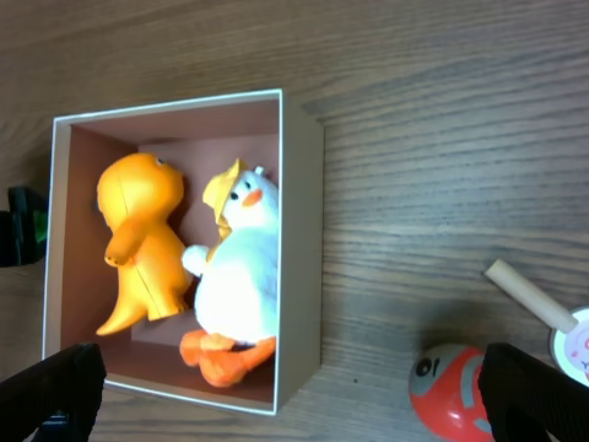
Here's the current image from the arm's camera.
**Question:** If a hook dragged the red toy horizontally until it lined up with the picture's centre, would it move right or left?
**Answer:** left

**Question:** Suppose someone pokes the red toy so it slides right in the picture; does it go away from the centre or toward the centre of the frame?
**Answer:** away from the centre

